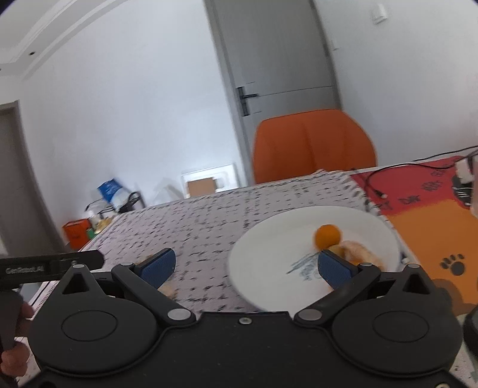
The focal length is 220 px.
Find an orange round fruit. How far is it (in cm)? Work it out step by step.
Position in the image: (327, 236)
Opposite edges: (313, 242), (340, 230)
Span in pixels = sqrt((340 - 313)^2 + (242 - 230)^2) = 30 px
True span ≈ 3.8 cm
Depth = focal length * true span / span in pixels = 220 * 3.8 / 30 = 27.9 cm
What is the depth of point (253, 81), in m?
1.550
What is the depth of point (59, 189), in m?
1.975
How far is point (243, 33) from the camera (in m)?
1.400
